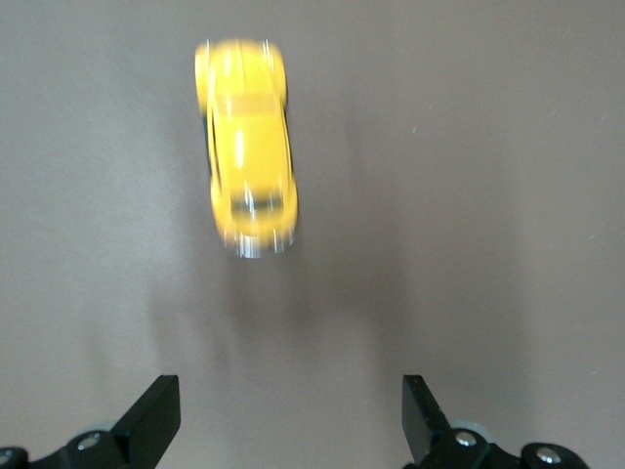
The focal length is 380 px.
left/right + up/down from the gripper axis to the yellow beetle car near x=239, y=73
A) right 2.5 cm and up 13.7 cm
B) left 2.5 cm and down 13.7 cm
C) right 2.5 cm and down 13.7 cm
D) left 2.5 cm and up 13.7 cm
D)
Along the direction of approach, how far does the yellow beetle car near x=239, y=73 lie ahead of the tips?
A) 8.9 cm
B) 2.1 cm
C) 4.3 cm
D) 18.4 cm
B)
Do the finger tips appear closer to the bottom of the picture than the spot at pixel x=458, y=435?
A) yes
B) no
B)
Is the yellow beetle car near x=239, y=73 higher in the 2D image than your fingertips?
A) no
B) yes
B)
